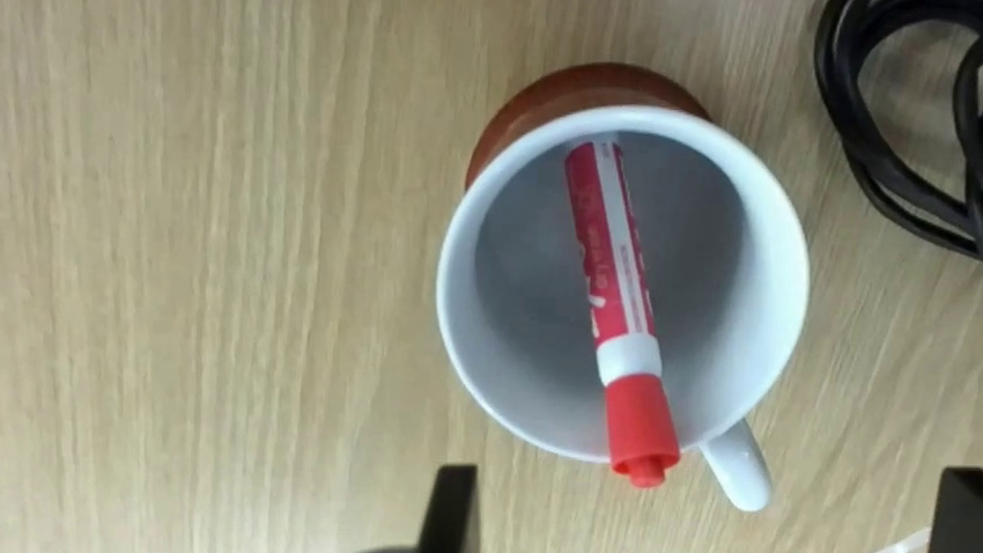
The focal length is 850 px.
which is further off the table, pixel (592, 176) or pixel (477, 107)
Pixel (592, 176) is higher.
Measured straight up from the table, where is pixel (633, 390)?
It's 9.5cm up.
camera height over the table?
The camera is at 29.2cm.
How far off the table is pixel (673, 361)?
It's 6.1cm up.
